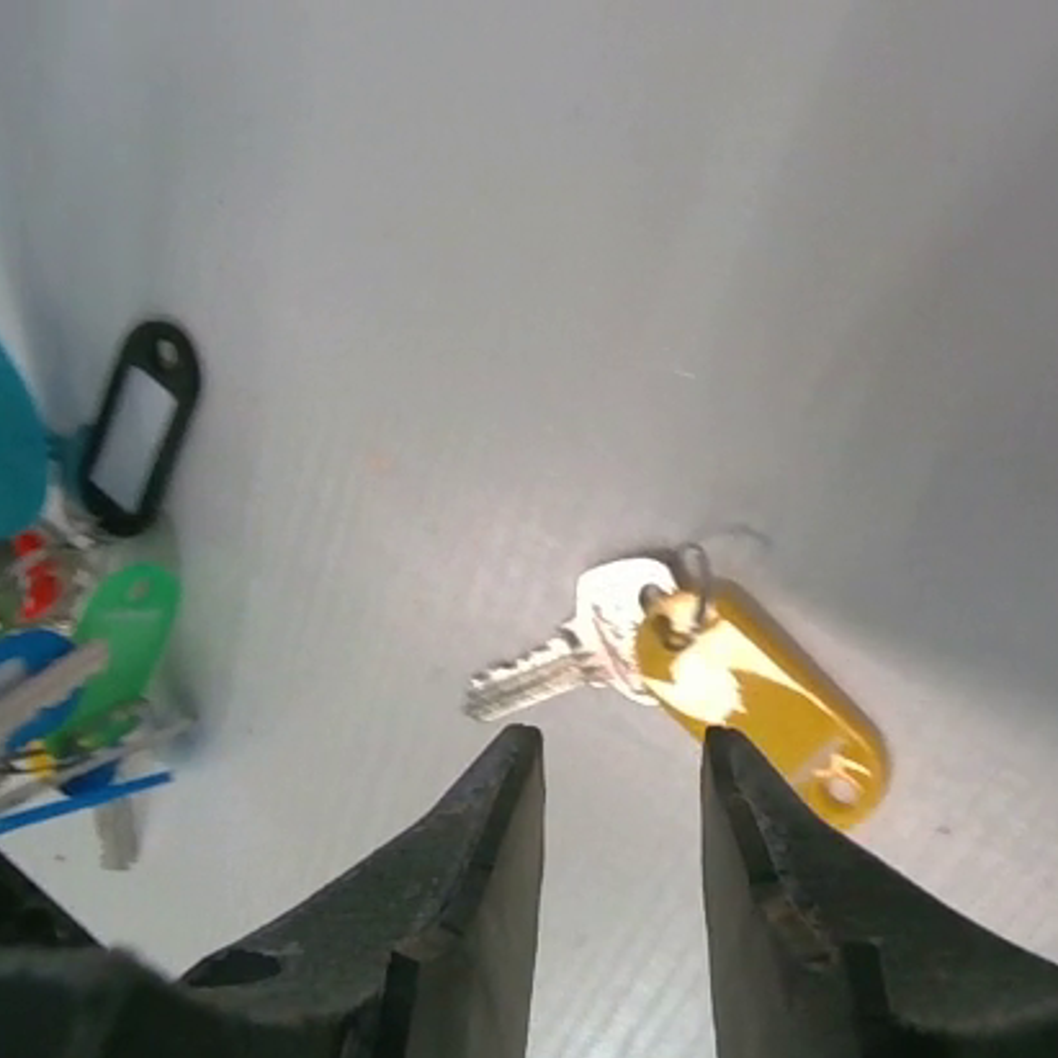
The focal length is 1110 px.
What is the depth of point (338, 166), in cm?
19.3
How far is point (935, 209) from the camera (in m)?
0.150
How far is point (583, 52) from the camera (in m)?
0.168
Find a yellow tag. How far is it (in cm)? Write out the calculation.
Position in the image: (732, 675)
Endpoints: (655, 601), (866, 812)
Apparent size = sqrt((866 - 655)**2 + (812 - 601)**2) = 298 px
Real size ~ 4.8 cm
Depth = focal length * real size / apparent size = 1110 * 4.8 / 298 = 17.9 cm
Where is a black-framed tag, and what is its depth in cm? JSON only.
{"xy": [135, 444], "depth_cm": 22.9}
